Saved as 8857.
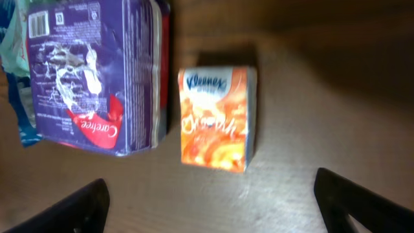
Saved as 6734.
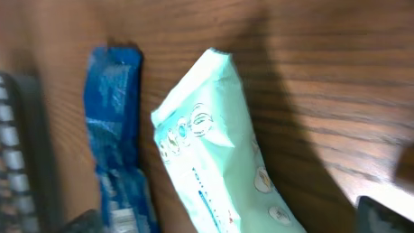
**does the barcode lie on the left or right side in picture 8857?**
left

